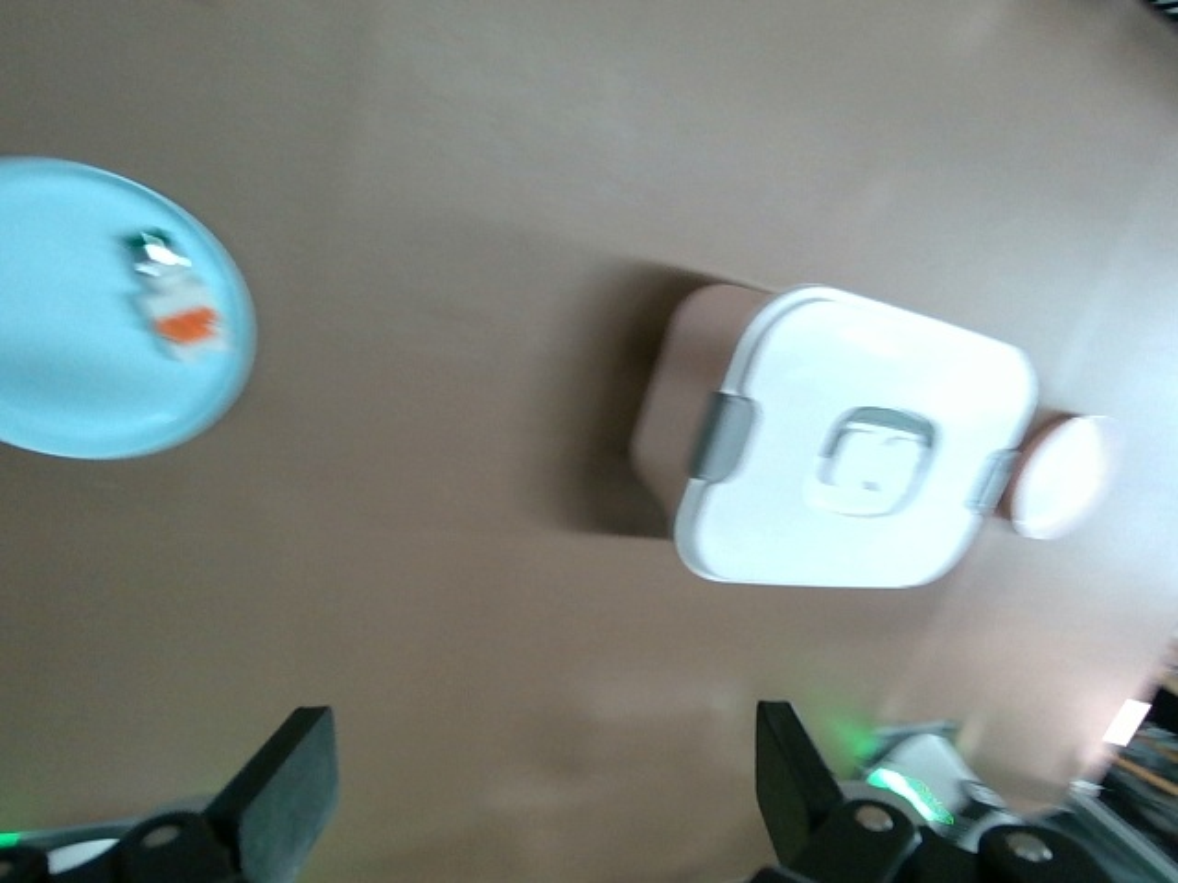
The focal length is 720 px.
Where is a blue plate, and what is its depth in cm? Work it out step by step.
Location: (92, 387)
Edge pixels: (127, 179), (127, 457)
Span in the image = 457 - 179 = 278 px
Physical span ≈ 17.8 cm
Distance from the camera = focal length * physical span / span in the image = 720 * 17.8 / 278 = 46.1 cm
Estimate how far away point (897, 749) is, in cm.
108.5
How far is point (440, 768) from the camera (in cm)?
72.4
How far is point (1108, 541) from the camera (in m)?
1.116
